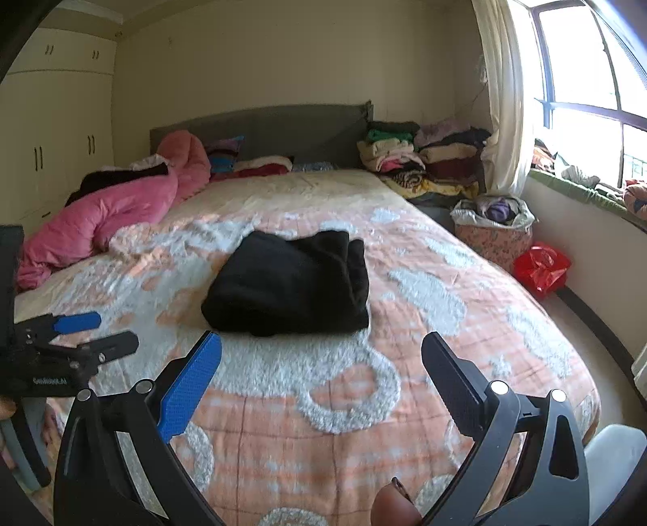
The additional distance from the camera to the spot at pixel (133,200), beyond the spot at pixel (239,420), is four hundred eighty-four millimetres.
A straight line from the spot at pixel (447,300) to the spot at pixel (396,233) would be two hundred eighty-seven millimetres long.
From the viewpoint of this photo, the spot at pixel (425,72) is one thousand seven hundred ninety-three millimetres away.
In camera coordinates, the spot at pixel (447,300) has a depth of three hundred twenty-two millimetres.
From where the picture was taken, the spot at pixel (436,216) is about one thousand five hundred fifty-four millimetres away.
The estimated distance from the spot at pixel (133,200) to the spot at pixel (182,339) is seven hundred five millimetres.
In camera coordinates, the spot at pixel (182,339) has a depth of two hundred fifty-eight millimetres.
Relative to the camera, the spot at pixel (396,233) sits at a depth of five hundred seventy-eight millimetres.
